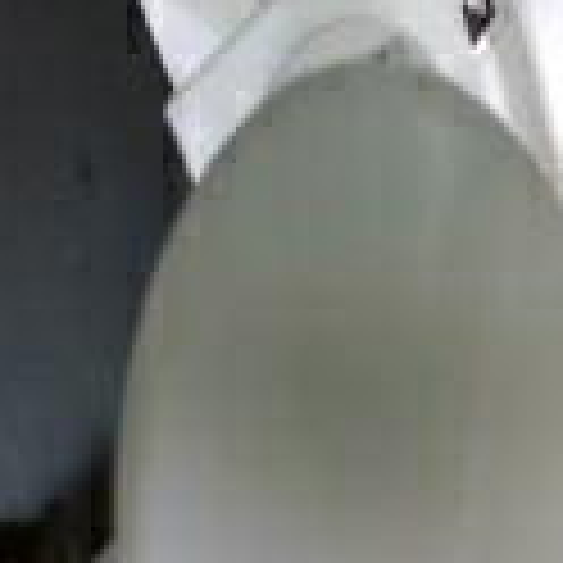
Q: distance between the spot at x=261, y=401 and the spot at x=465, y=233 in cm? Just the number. 2.4
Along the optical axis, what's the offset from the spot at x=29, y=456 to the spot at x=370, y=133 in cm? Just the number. -15.9
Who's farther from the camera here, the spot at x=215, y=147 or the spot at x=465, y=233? spot at x=215, y=147
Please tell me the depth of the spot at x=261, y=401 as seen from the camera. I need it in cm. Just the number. 7.9
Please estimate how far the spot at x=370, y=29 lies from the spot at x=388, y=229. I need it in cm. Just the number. 6.1
